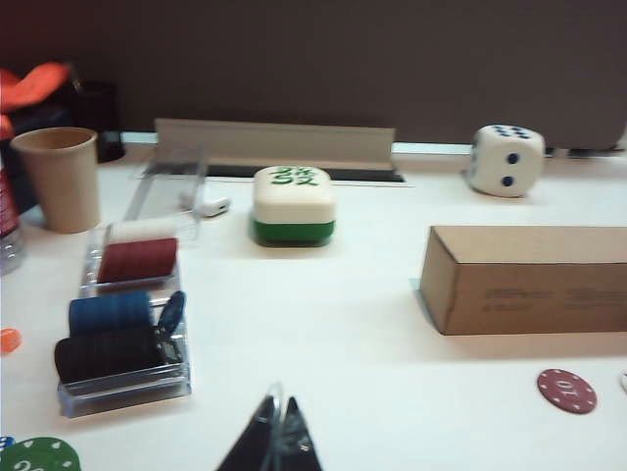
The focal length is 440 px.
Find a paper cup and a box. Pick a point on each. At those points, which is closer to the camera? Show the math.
Paper cup: at (59, 177), depth ≈ 42.6 cm
Box: at (528, 281), depth ≈ 34.0 cm
Comparison: 34.0 < 42.6
Closer to the camera: box
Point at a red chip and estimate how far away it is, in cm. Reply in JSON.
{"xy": [567, 391], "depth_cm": 31.0}
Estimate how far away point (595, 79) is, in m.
0.709
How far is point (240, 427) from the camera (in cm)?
26.9
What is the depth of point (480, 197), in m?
0.614
